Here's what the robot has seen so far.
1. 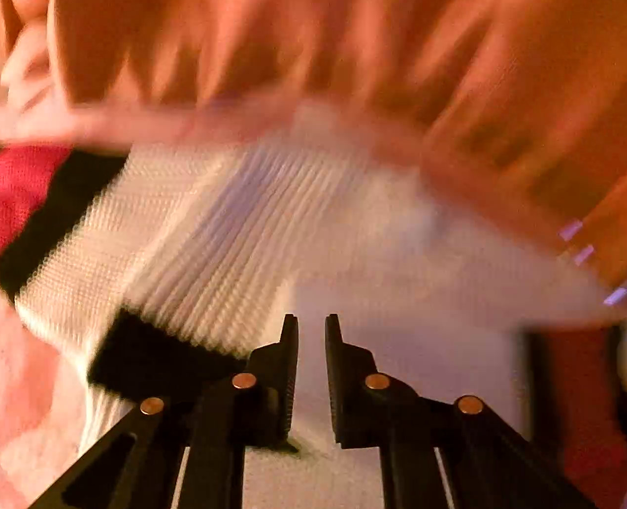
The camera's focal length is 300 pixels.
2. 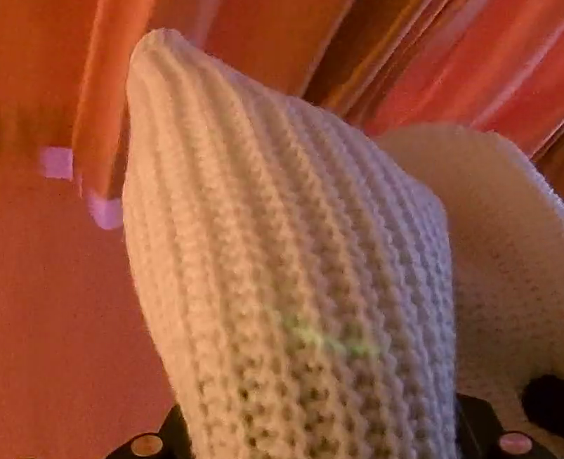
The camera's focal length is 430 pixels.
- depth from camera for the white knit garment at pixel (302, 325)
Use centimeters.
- 7.0 cm
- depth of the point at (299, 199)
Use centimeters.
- 8.2 cm
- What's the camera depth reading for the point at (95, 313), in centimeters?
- 35.9 cm
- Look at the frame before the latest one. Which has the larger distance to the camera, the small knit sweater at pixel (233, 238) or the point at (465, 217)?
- the point at (465, 217)
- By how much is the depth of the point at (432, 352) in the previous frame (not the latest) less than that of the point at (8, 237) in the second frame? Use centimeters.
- 20.3 cm
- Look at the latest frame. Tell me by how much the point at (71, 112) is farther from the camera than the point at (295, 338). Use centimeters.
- 37.1 cm
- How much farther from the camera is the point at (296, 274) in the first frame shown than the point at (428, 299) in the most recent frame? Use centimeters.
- 9.5 cm
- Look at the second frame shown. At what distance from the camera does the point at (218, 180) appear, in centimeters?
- 8.5 cm
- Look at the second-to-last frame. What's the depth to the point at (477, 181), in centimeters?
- 28.2 cm
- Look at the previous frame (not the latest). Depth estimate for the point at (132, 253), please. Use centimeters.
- 15.7 cm
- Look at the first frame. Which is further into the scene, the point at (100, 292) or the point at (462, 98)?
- the point at (462, 98)
